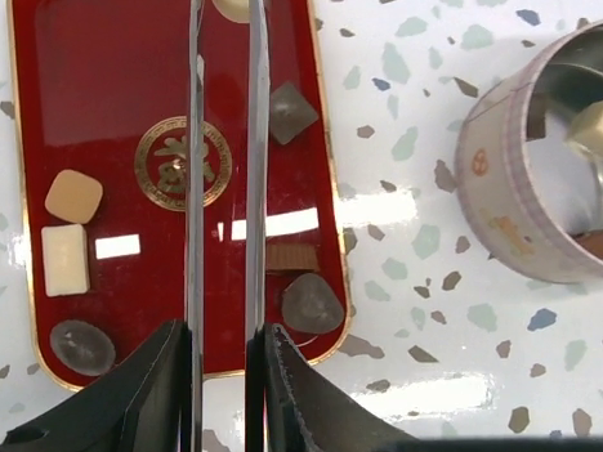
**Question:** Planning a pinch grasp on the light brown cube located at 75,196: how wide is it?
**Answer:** 0.027 meters

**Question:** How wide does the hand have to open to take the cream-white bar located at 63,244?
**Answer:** 0.022 meters

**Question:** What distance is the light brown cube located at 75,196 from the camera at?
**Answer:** 0.270 meters

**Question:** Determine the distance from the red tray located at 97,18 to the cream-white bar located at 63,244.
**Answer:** 0.136 meters

